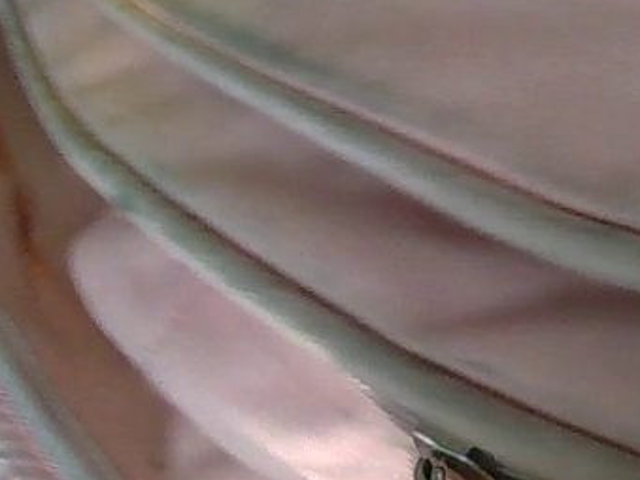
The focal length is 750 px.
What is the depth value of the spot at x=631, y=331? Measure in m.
0.087 metres
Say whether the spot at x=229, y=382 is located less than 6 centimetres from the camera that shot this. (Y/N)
N
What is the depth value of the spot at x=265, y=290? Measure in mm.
124 millimetres
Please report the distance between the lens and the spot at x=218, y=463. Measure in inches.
5.2 inches
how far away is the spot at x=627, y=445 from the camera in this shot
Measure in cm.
8.4 centimetres
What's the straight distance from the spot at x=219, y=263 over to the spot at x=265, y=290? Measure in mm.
11 millimetres
